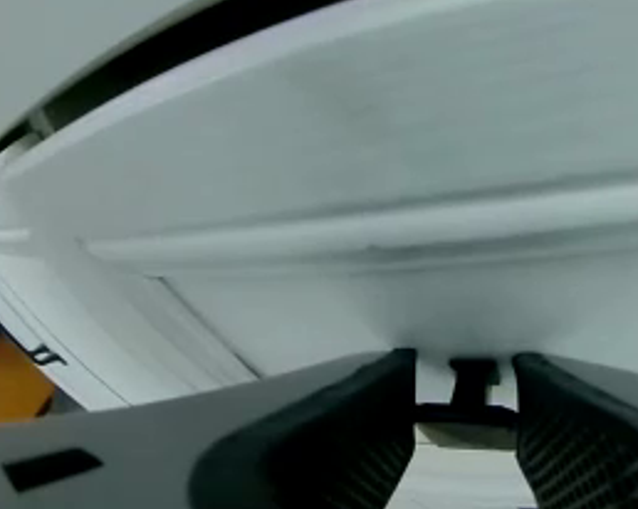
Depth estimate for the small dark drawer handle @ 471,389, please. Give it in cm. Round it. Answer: 11 cm.
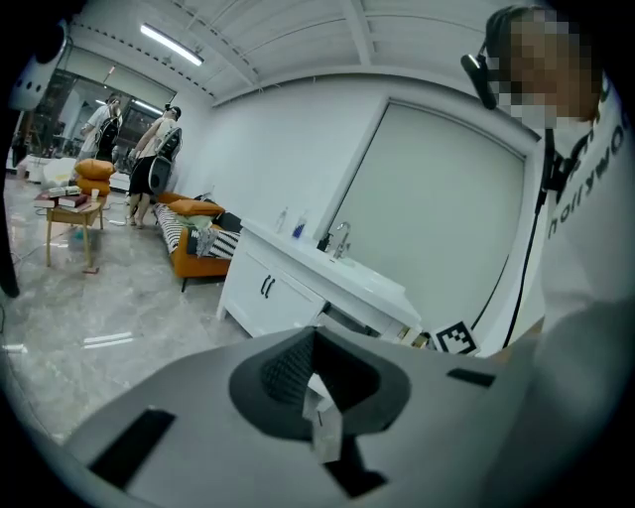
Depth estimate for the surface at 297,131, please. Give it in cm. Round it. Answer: 135 cm.
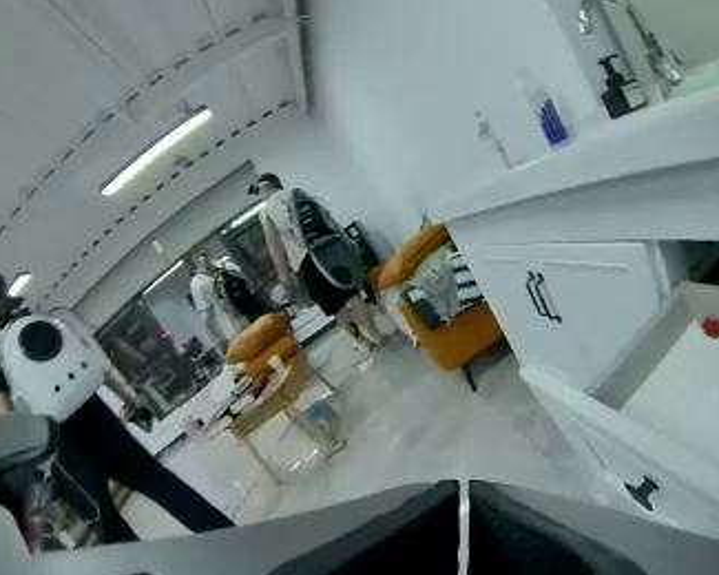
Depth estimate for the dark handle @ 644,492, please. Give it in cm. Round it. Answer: 19 cm.
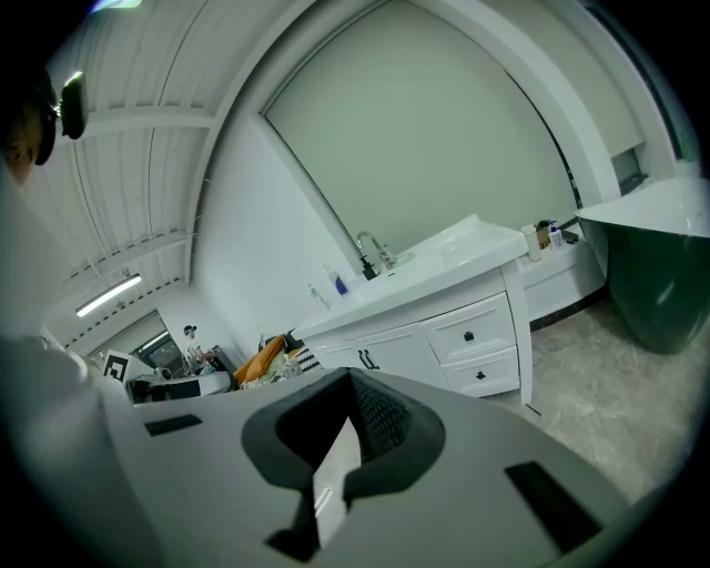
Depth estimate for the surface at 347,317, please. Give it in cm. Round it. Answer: 63 cm.
